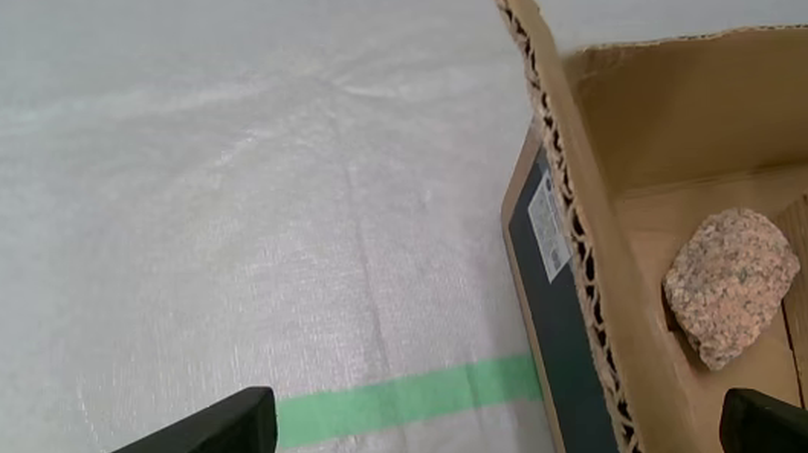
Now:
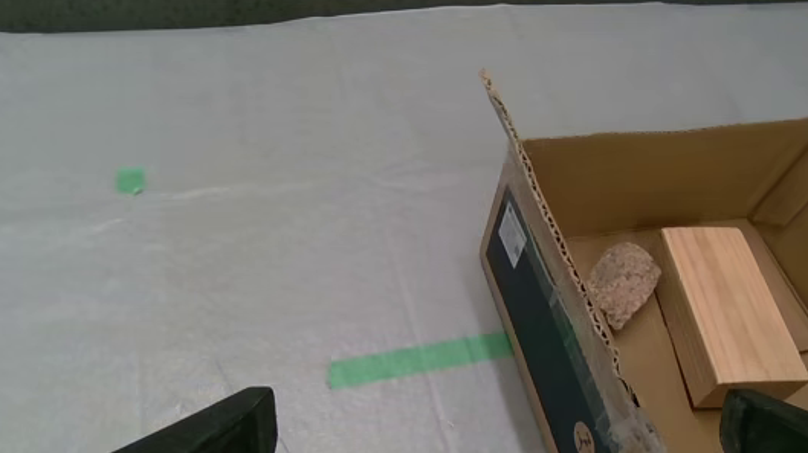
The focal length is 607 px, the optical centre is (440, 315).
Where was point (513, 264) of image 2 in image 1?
[550, 276]
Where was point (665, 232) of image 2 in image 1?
out of view
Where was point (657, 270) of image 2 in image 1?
[794, 264]
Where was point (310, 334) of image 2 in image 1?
[228, 360]
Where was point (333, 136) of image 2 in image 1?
[278, 2]
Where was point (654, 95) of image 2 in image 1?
out of view
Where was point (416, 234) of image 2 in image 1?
[401, 180]
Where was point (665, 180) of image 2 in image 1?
out of view
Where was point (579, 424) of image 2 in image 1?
out of view
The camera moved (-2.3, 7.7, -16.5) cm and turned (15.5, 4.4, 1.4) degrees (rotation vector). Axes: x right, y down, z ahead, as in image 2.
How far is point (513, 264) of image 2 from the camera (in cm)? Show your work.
Match in image 1: (550, 276)
Lens distortion: small
Without the rotation = (550, 276) rotated by (-15.5, -4.4, -1.4) degrees = (505, 439)
Parallax in y = 439 − 264 = 175 px
Pixels from centre = 439 − 315 = 124 px
Depth = (focal length × move down − pixels from centre × move ahead) / parallax = (607 × 7.7 − 124 × (-16.5)) / 175 = (4673.9 − (-2046)) / 175 = 6719.9 / 175 = 38.4 cm
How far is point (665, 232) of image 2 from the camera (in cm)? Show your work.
Match in image 1: out of view, so can't triangulate
Depth by eye ≈ 43.2 cm
